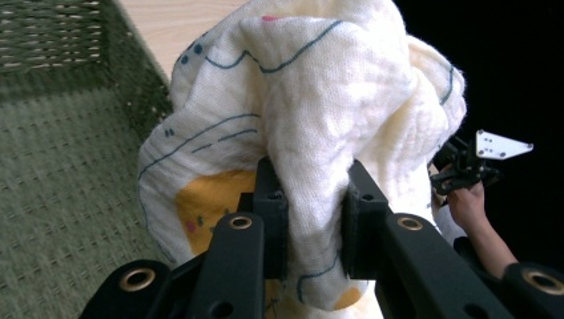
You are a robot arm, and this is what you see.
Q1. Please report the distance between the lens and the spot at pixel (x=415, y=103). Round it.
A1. approximately 4 in

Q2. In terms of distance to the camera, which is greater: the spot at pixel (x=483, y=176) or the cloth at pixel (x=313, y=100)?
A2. the spot at pixel (x=483, y=176)

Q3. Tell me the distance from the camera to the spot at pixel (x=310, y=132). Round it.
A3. approximately 3 in

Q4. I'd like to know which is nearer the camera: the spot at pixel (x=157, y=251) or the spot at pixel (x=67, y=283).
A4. the spot at pixel (x=67, y=283)

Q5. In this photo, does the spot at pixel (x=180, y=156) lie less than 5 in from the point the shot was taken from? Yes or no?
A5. yes

